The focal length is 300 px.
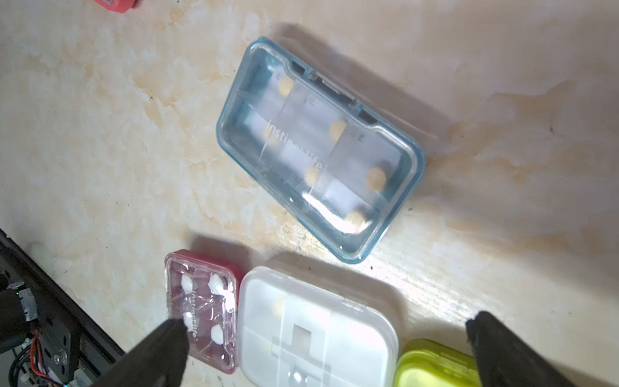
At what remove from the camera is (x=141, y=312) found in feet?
0.954

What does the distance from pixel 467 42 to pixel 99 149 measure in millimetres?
319

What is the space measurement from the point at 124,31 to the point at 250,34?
13.8 cm

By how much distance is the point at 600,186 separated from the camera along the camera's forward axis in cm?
11.2

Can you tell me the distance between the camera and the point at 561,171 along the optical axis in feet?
0.386

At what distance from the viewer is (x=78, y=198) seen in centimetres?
32.4

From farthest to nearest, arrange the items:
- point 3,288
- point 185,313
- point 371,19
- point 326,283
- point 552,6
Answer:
point 3,288, point 185,313, point 326,283, point 371,19, point 552,6

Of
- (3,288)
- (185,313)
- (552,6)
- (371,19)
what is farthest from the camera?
(3,288)

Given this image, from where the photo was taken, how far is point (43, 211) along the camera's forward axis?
1.214ft

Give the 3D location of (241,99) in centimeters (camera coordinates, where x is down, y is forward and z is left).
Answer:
(-5.3, 17.8, 4.0)

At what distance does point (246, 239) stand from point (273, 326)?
5.8 centimetres

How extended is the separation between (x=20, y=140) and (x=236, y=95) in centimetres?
37.1

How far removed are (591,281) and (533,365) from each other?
0.078 m

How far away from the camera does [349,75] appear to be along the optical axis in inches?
6.27

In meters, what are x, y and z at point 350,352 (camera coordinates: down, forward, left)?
(0.076, 0.158, -0.022)

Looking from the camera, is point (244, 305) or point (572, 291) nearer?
point (572, 291)

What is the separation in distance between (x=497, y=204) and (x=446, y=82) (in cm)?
5.9

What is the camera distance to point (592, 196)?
0.373 feet

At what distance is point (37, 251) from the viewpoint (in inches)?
15.41

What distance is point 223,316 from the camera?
0.210 m

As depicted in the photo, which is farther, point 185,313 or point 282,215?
point 185,313

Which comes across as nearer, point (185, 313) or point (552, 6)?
point (552, 6)

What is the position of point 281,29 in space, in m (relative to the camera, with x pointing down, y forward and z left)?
(-0.095, 0.177, 0.017)
